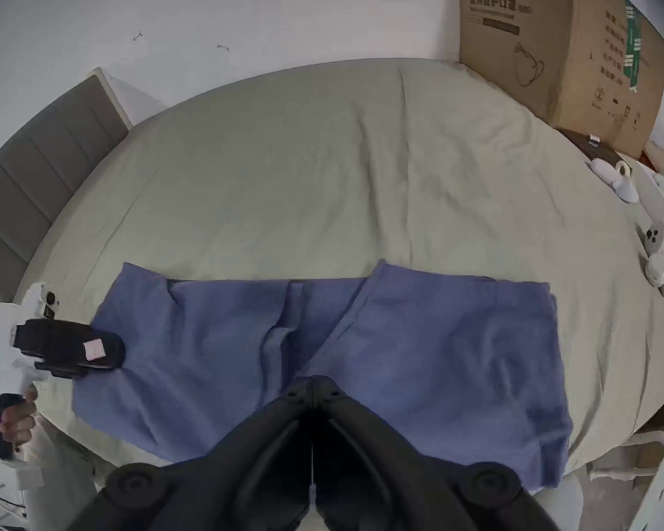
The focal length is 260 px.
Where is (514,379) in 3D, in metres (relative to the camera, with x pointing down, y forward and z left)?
(0.086, 0.155, -0.146)

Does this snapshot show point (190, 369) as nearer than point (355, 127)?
Yes

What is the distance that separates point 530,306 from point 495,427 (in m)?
0.109

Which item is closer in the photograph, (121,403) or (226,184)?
(121,403)

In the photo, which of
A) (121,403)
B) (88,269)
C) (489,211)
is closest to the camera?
(121,403)

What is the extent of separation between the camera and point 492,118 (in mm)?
403

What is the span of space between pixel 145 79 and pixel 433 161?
1220 millimetres

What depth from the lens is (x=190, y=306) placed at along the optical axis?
21.9 centimetres

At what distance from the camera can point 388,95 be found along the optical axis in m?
0.482

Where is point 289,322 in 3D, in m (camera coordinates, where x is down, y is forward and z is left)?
(0.048, 0.207, 0.035)

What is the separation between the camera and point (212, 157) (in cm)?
41.4

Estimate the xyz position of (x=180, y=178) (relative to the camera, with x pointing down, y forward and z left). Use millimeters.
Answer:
(-163, 393, 273)

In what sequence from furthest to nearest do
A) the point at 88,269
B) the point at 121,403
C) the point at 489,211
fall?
1. the point at 88,269
2. the point at 489,211
3. the point at 121,403

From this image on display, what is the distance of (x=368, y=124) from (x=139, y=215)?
0.428m

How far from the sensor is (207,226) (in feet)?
0.991

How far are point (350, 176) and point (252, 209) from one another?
0.131 meters

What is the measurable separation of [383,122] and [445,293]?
33.6 cm

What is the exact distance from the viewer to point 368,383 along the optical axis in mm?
169

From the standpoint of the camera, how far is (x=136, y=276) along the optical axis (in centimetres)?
24.7

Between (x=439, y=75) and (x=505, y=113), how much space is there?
0.279m

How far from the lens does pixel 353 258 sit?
0.245m

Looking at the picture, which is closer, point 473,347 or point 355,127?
point 473,347

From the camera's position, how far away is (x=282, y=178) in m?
0.336
